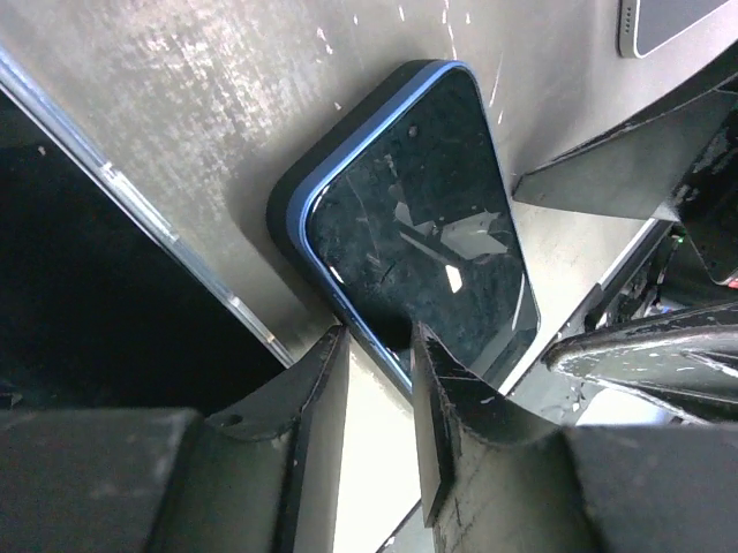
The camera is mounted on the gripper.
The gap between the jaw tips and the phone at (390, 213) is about 44mm.
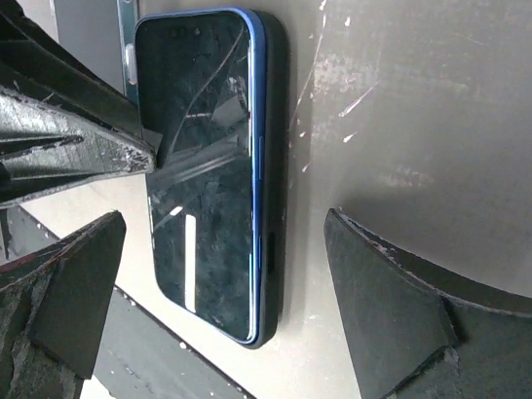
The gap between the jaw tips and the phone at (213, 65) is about 60mm.
